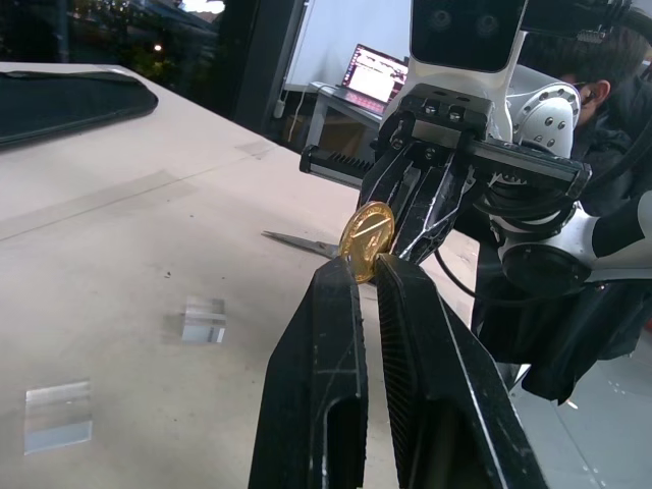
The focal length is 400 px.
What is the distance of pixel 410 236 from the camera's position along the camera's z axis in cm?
12.2

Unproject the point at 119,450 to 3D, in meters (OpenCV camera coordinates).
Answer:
(-0.111, 0.109, 0.209)

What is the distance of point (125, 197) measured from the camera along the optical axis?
40.8cm

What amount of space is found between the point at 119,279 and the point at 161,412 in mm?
124

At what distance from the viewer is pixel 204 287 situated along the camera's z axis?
33.9 cm

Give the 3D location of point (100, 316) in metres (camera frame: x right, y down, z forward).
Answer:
(-0.159, 0.049, 0.276)

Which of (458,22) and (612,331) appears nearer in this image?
(458,22)

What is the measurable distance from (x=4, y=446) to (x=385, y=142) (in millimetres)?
231

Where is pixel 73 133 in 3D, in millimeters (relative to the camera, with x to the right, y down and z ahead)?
(-305, -134, 474)

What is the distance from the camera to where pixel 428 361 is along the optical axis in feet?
0.203

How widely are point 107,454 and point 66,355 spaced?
2.83 inches

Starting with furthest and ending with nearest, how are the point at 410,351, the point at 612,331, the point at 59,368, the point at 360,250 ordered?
the point at 612,331
the point at 59,368
the point at 360,250
the point at 410,351

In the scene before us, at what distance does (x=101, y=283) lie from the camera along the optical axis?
0.988 feet

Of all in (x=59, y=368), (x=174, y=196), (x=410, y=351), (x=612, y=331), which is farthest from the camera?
(x=612, y=331)

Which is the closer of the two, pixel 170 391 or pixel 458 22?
pixel 458 22

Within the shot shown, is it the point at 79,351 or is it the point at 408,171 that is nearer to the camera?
the point at 408,171

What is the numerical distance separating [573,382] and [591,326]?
16.1 cm

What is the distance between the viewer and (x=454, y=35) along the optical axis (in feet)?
0.489

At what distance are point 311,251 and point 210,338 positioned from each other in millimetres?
182

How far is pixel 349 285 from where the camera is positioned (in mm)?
80

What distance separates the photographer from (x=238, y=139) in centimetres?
66.2

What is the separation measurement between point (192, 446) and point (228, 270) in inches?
6.78

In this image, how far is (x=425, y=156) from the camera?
15.8 cm
